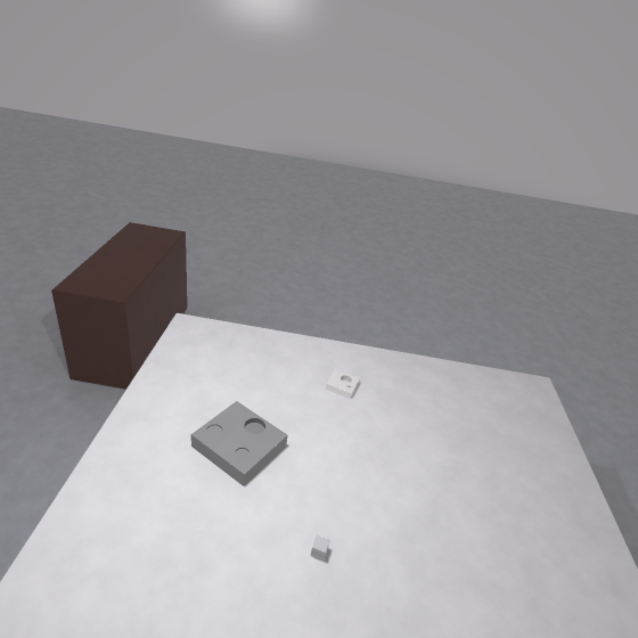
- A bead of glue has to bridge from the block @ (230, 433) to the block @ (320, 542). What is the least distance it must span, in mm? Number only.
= 167
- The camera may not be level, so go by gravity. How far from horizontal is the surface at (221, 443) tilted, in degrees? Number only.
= 0
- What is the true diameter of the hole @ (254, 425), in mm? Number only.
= 43
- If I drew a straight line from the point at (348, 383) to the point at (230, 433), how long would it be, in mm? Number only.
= 322
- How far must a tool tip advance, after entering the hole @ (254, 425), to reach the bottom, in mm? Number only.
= 13
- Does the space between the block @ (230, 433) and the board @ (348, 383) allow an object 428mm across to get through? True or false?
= False.
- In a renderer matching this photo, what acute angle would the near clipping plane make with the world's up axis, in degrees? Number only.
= 34
